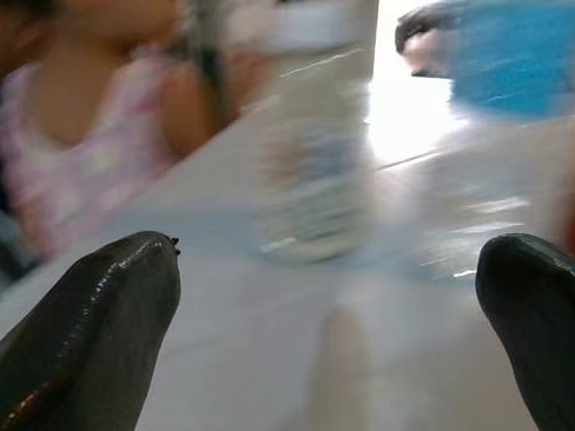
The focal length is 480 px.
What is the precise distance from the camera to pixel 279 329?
23.7cm

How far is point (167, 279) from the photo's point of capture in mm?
95

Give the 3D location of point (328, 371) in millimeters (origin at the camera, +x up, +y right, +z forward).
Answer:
(-69, 18, 210)

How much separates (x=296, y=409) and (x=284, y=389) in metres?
0.01

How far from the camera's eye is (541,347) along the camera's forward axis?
0.08 meters

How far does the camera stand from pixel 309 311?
0.808ft

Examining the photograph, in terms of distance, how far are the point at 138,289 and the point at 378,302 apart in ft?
0.61

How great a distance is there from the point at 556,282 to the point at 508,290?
16 mm

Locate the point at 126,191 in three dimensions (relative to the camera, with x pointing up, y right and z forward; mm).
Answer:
(33, -220, 666)

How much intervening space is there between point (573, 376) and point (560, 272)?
0.051ft

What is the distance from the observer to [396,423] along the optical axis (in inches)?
7.11

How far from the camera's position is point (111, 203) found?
664mm

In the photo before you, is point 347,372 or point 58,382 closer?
point 58,382

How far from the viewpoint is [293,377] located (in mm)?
208

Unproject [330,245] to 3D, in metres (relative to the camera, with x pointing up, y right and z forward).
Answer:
(-0.018, 0.025, 0.281)

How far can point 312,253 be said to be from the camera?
0.28 m

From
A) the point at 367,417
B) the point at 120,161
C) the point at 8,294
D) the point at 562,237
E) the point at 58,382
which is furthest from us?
the point at 120,161

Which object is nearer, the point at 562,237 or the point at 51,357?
the point at 51,357

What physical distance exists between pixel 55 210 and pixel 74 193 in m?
0.04

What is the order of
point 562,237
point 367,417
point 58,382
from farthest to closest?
point 562,237 → point 367,417 → point 58,382

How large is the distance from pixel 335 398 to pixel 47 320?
15.4cm

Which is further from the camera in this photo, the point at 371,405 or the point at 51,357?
the point at 371,405

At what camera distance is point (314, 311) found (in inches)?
9.69
